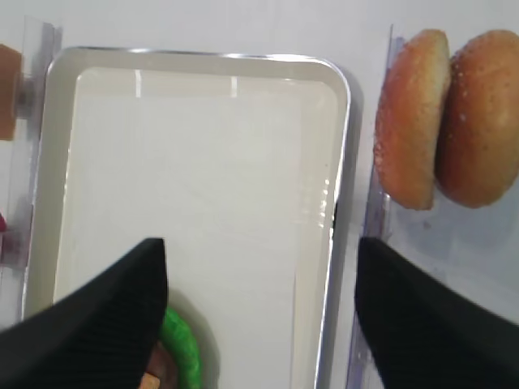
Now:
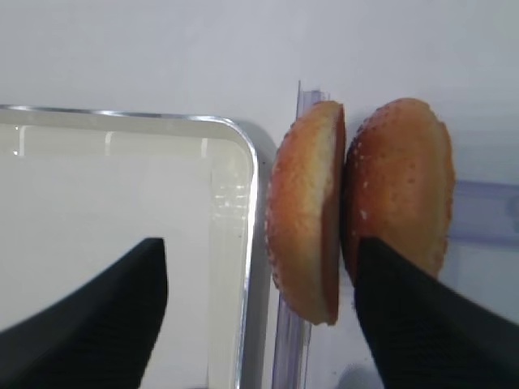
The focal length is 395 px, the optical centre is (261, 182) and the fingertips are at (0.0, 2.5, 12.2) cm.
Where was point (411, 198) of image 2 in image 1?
[506, 98]
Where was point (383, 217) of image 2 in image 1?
[482, 116]
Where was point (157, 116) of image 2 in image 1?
[266, 56]
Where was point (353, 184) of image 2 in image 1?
[452, 97]
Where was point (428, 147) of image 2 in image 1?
out of view
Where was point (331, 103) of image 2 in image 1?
[436, 29]
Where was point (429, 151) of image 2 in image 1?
out of view
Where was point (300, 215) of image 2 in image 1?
[422, 105]
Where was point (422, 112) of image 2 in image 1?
[513, 36]
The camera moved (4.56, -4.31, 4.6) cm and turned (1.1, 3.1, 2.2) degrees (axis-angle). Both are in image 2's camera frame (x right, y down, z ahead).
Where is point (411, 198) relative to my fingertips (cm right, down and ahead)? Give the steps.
In image 1: (506, 98)
Lens distortion: small
With the camera's turn undone = (506, 98) rotated by (-1.1, -3.1, -2.2) degrees = (473, 100)
Disparity in y = 100 − 198 = -98 px
Pixels from centre = 100 − 182 = -82 px
Depth = (focal length × move down − pixels from centre × move ahead) / disparity = (395 × (-4.31) − (-82) × 4.6) / (-98) = (-1702.45 − (-377.2)) / (-98) = -1325.25 / (-98) = 13.5 cm
Right of the camera = (x − centre x) × depth / focal length = (411 − 261) × 13.5 / 395 = 5.1 cm
Down from the camera = (y − centre y) × depth / focal length = (198 − 182) × 13.5 / 395 = 0.5 cm
From the fingertips = (right, down, depth) − fingertips = (5.1, 0.5, 13.5) − (0.0, 2.5, 12.2) = (5.1, -2.0, 1.3) cm
Between the fingers? no
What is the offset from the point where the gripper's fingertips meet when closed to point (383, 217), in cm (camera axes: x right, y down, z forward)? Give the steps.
In image 1: (482, 116)
Lens distortion: small
With the camera's turn undone = (482, 116) rotated by (-1.1, -3.1, -2.2) degrees = (452, 118)
Disparity in y = 118 − 217 = -99 px
Pixels from centre = 118 − 182 = -64 px
Depth = (focal length × move down − pixels from centre × move ahead) / disparity = (395 × (-4.31) − (-64) × 4.6) / (-99) = (-1702.45 − (-294.4)) / (-99) = -1408.05 / (-99) = 14.2 cm
Right of the camera = (x − centre x) × depth / focal length = (383 − 261) × 14.2 / 395 = 4.4 cm
Down from the camera = (y − centre y) × depth / focal length = (217 − 182) × 14.2 / 395 = 1.3 cm
From the fingertips = (right, down, depth) − fingertips = (4.4, 1.3, 14.2) − (0.0, 2.5, 12.2) = (4.4, -1.2, 2.0) cm
Between the fingers? no
